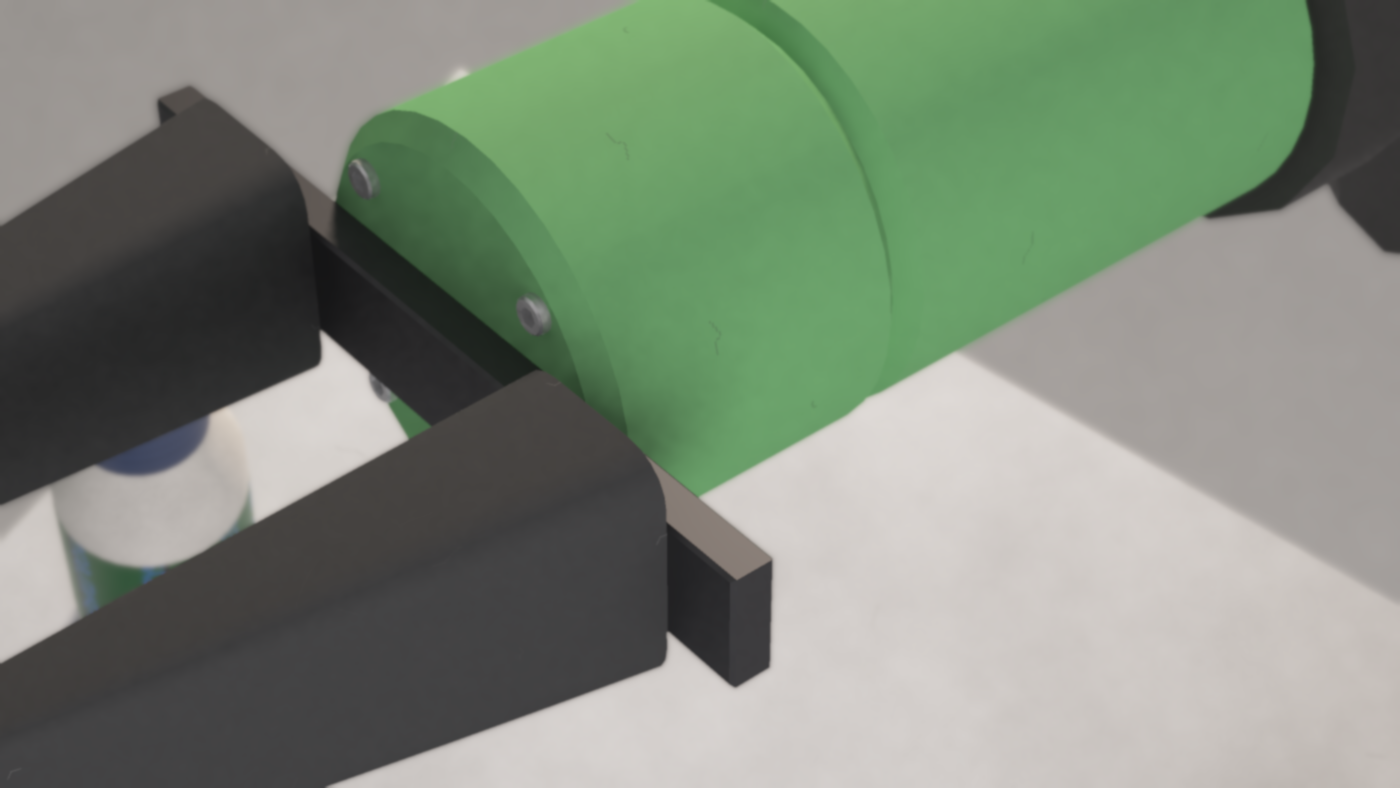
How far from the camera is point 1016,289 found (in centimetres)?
36.0

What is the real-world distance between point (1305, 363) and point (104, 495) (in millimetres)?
1386

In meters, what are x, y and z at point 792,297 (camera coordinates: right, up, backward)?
(0.011, 0.011, -0.331)

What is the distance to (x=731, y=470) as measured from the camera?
0.34 metres

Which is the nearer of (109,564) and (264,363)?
(264,363)

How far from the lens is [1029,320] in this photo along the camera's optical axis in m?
1.89

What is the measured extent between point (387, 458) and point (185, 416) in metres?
0.06

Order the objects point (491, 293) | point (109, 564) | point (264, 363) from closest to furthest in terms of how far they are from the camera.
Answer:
point (491, 293) < point (264, 363) < point (109, 564)

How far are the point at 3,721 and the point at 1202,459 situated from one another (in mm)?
1605

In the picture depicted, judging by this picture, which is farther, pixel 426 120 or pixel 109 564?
pixel 109 564

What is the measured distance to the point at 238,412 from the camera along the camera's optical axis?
708mm

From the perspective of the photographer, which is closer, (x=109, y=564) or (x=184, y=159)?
(x=184, y=159)

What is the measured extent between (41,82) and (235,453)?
1385 millimetres

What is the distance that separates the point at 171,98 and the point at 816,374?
0.09m

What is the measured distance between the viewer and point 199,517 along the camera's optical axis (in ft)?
2.00

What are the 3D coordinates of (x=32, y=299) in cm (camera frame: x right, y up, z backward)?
(-7.7, 1.1, -32.5)

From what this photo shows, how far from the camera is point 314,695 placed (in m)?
0.29

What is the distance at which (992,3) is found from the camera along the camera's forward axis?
351mm

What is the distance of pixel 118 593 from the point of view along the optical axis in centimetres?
62.7

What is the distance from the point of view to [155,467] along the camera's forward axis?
596mm

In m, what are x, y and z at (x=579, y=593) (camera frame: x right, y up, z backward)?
(-0.013, -0.021, -0.302)

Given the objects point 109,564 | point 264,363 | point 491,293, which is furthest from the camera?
point 109,564

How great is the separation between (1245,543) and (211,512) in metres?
0.26
